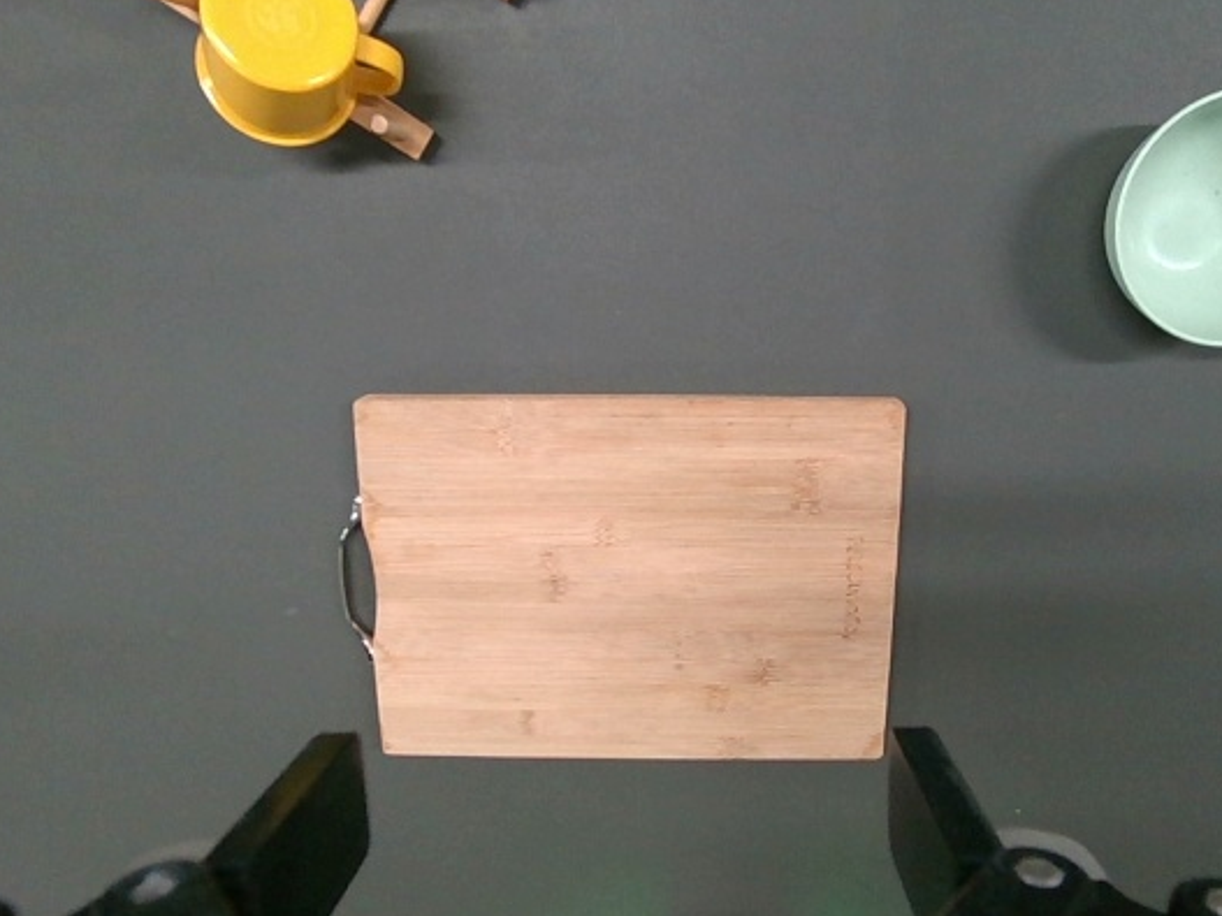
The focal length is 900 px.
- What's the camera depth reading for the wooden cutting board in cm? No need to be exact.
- About 56 centimetres
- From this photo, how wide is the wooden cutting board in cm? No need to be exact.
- About 33 centimetres
